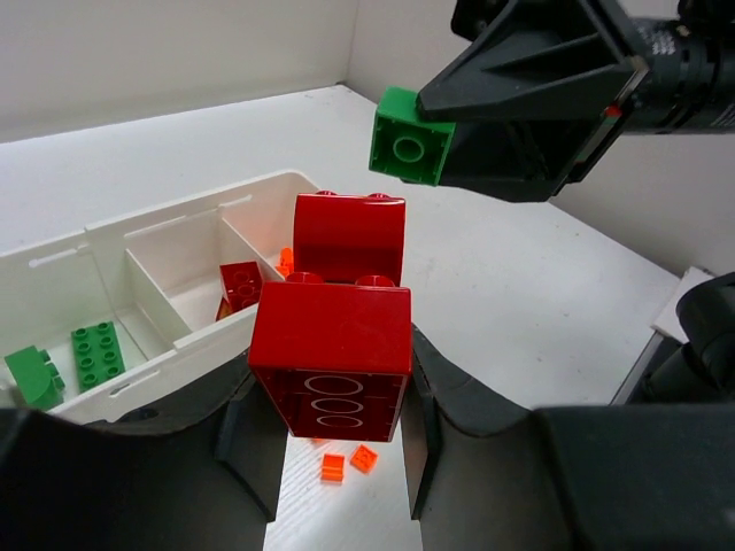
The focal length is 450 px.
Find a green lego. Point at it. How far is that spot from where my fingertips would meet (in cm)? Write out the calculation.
Where the fingertips would meet: at (351, 330), depth ≈ 14.9 cm
Green lego: at (409, 152), depth ≈ 19.3 cm
Ahead = object depth − fingertip depth = 19.3 − 14.9 = 4.4 cm
Right of the fingertips ≈ 2.3 cm
Down from the fingertips ≈ -7.2 cm
Total distance = √(ahead² + right² + down²) = √(4.4² + 2.3² + (-7.2)²) = 8.7 cm
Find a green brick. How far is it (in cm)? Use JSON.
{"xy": [39, 381], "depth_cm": 30.0}
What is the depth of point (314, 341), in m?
0.094
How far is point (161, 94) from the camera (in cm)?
67.9
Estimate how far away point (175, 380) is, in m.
0.292
